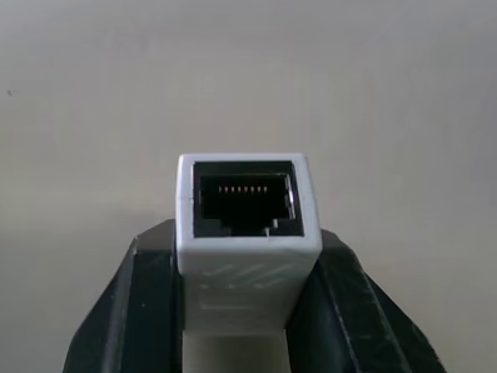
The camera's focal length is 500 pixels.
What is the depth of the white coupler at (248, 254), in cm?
8.9
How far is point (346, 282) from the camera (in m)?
0.07
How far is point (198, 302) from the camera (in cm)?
8.1
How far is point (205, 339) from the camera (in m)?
0.09
